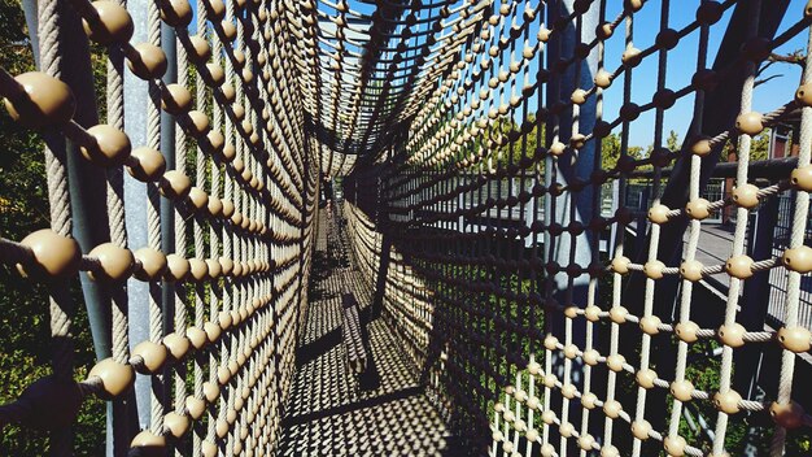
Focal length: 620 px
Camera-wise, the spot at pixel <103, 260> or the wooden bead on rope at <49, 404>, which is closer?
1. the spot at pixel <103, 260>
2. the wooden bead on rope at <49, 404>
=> 2
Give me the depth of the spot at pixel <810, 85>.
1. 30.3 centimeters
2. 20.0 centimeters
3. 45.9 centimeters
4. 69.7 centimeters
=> 3
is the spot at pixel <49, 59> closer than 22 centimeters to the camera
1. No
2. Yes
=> 1
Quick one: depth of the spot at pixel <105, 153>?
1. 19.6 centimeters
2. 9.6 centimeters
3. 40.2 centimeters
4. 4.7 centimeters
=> 3
